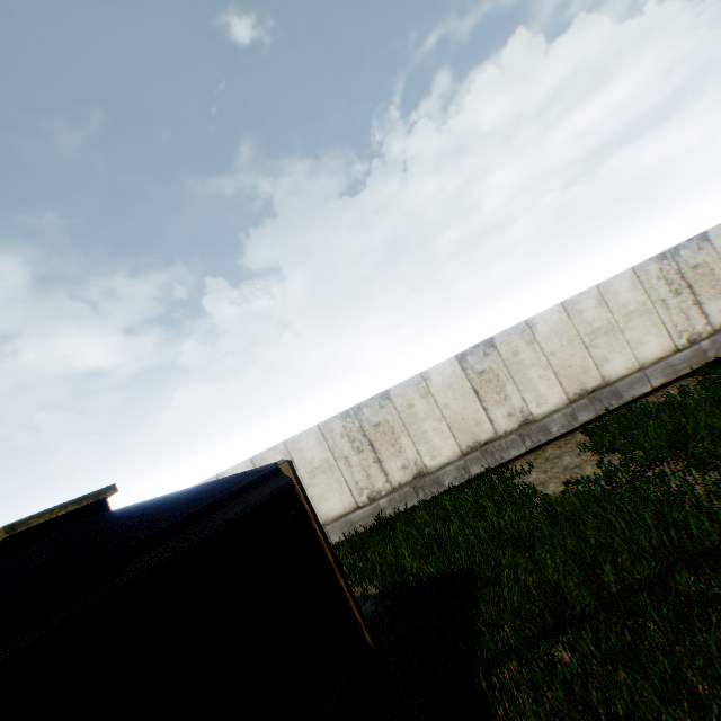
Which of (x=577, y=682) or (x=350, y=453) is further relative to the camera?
(x=350, y=453)

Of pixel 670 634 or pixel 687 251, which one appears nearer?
pixel 670 634

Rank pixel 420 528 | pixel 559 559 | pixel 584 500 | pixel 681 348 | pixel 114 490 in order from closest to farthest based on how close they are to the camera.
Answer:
pixel 114 490, pixel 559 559, pixel 584 500, pixel 420 528, pixel 681 348

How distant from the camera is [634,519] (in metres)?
5.89

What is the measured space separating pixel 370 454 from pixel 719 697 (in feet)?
28.0

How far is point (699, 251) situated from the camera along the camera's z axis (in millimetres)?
11188

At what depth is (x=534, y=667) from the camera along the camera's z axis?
4.63 m

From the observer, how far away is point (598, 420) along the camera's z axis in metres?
10.6

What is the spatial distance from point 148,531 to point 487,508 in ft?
26.0

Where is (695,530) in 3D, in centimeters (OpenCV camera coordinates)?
(458, 232, 493)

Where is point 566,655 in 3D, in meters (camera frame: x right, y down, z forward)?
(2.72, 3.90, 4.77)

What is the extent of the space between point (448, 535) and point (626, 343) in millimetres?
8213

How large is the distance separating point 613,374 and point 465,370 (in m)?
4.53

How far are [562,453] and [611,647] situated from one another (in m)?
6.48

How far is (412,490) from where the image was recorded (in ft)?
37.1

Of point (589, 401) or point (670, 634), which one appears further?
point (589, 401)

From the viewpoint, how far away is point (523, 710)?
4.23 metres

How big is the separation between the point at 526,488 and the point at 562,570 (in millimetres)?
3791

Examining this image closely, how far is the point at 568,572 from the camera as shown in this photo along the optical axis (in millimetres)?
5727

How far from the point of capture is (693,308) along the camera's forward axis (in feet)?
36.6

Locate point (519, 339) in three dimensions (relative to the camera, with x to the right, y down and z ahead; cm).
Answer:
(501, -66, 1134)

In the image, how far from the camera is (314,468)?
1148cm

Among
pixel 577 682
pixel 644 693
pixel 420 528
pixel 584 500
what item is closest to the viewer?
pixel 644 693
